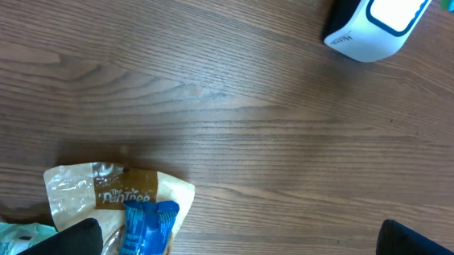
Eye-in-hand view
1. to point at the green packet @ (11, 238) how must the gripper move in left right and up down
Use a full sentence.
The sideways and vertical offset from the gripper's axis to the green packet @ (11, 238) is 0.223 meters to the left and 0.129 meters down.
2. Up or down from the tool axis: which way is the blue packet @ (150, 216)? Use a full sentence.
To aim directly at the blue packet @ (150, 216), the end effector must shift, in its own frame, down.
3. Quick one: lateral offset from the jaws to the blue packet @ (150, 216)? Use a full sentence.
The horizontal offset in the image from the tool tip to the blue packet @ (150, 216) is 0.089 meters to the left.
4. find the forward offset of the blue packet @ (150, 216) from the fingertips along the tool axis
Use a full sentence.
To be level with the blue packet @ (150, 216), the gripper must still advance 0.140 meters.
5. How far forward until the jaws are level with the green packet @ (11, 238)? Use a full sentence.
Along where the gripper points, the separation between its tips and the green packet @ (11, 238) is 0.118 meters.
